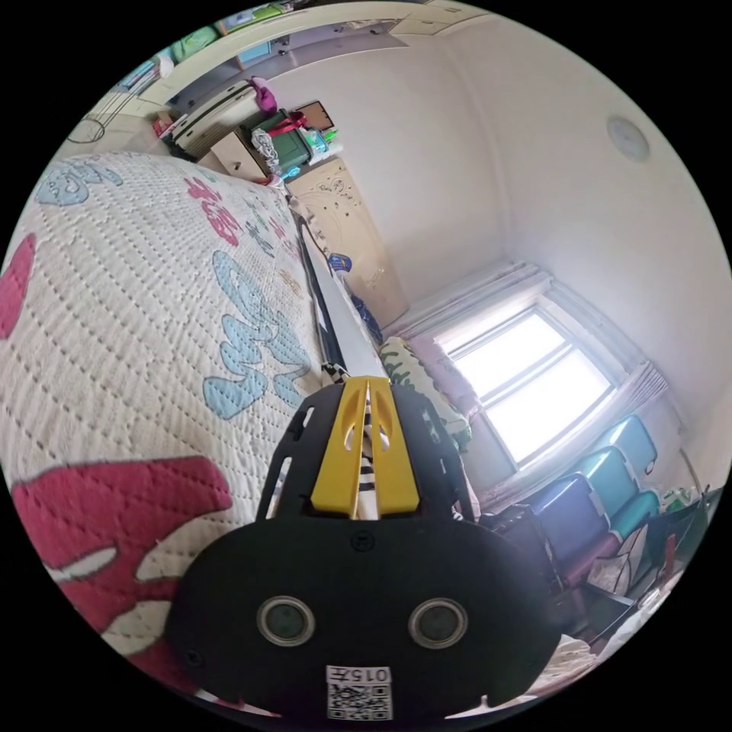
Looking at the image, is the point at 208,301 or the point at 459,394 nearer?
the point at 208,301

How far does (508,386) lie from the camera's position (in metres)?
2.113

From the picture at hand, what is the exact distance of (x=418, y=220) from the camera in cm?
220.1

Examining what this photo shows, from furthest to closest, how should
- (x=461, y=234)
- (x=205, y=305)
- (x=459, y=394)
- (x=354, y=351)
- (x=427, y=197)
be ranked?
(x=461, y=234) → (x=427, y=197) → (x=459, y=394) → (x=354, y=351) → (x=205, y=305)

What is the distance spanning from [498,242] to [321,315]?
355.5 centimetres

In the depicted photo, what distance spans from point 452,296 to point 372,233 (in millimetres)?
1330

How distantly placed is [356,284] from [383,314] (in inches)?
25.44

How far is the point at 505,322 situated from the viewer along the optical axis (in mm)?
2527

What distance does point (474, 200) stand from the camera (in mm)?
2065

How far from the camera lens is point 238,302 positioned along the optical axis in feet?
0.586

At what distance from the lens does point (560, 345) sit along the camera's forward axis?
6.698 feet

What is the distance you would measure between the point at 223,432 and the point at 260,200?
33.02 inches

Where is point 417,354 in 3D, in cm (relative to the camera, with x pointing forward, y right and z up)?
(191.2, 43.7, 17.4)

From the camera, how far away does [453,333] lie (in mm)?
2362

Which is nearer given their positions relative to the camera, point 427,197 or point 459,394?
point 459,394

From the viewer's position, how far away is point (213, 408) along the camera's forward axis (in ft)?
0.349

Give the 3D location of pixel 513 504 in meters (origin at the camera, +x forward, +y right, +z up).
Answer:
(1.164, 1.042, -0.946)

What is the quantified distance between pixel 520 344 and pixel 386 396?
298.6cm

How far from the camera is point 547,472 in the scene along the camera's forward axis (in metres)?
1.223

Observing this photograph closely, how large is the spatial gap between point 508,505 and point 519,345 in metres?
1.987

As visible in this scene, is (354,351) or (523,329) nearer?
(354,351)

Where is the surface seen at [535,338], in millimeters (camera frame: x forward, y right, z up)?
(2278, 2169, 448)

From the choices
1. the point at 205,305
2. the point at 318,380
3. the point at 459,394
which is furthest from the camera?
the point at 459,394
